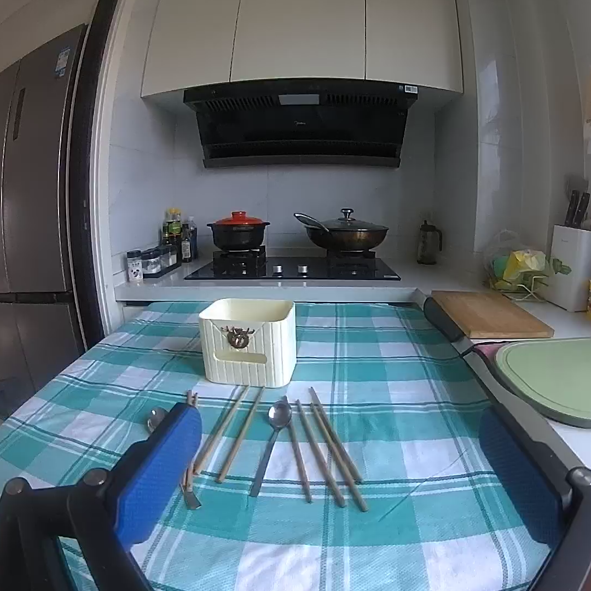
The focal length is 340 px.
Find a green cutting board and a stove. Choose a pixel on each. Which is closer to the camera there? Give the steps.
Green cutting board: at (589, 382), depth ≈ 42.3 cm
Stove: at (245, 264), depth ≈ 125.0 cm
Compare the depths: 42.3 < 125.0
Closer: green cutting board
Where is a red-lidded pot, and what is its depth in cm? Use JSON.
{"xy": [239, 231], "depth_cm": 120.6}
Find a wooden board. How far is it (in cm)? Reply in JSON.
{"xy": [486, 315], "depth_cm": 72.0}
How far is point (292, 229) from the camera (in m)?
1.532
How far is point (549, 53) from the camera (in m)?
0.726
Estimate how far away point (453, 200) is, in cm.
126.5
